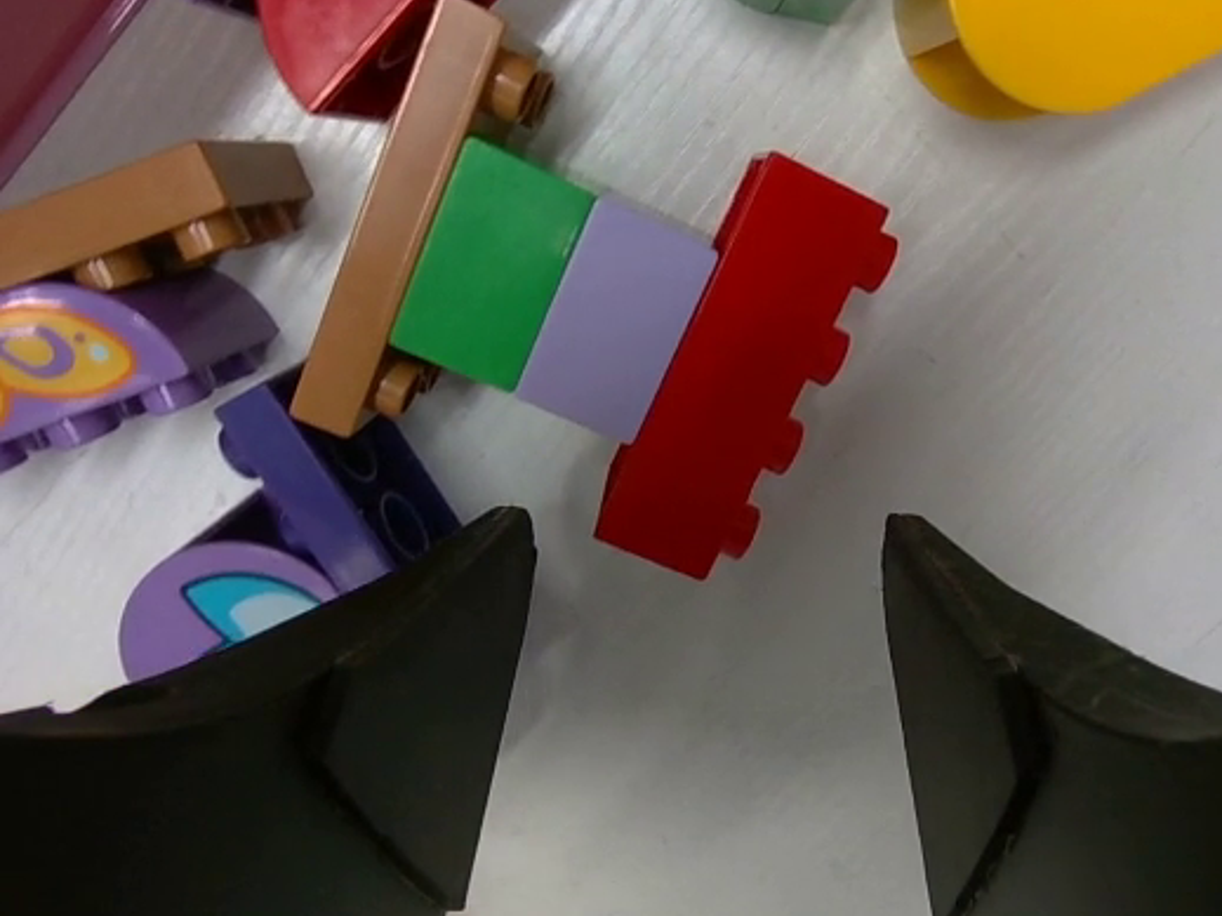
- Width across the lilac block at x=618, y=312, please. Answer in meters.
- Probably around 0.019 m.
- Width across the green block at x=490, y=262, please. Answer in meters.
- Probably around 0.019 m.
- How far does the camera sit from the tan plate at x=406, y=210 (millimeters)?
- It's 128 mm away.
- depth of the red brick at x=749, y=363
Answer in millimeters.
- 138 mm from the camera.
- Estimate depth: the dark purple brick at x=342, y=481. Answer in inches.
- The depth is 5.6 in.
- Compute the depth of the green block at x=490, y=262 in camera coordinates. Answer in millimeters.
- That's 131 mm.
